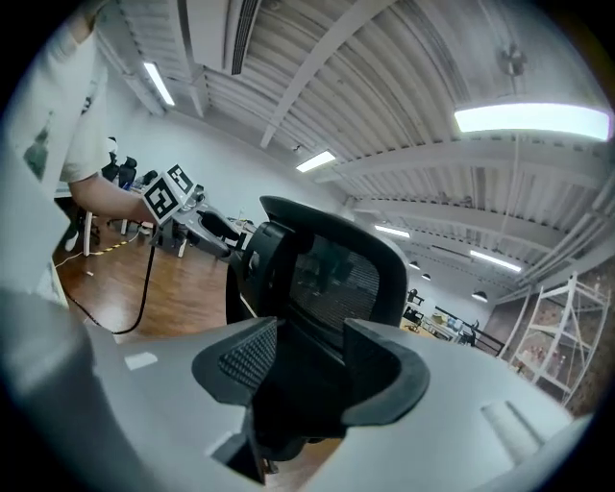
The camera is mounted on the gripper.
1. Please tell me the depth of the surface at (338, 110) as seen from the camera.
About 166 cm
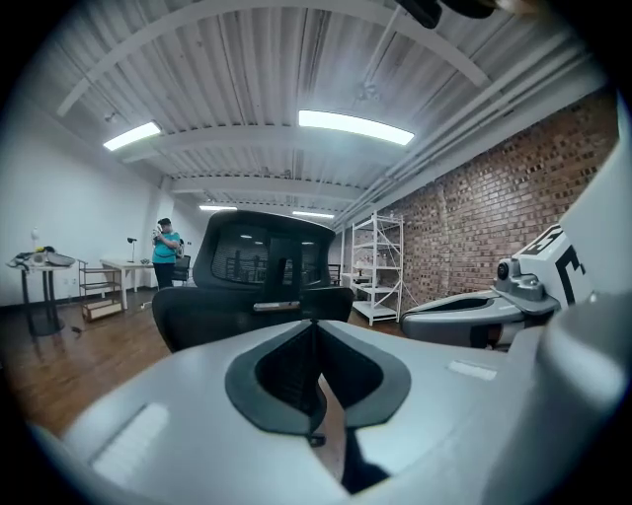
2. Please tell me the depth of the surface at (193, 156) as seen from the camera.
About 224 cm
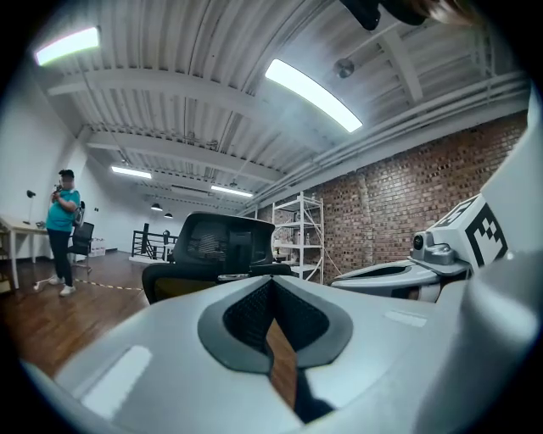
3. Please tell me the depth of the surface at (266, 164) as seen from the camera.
About 323 cm
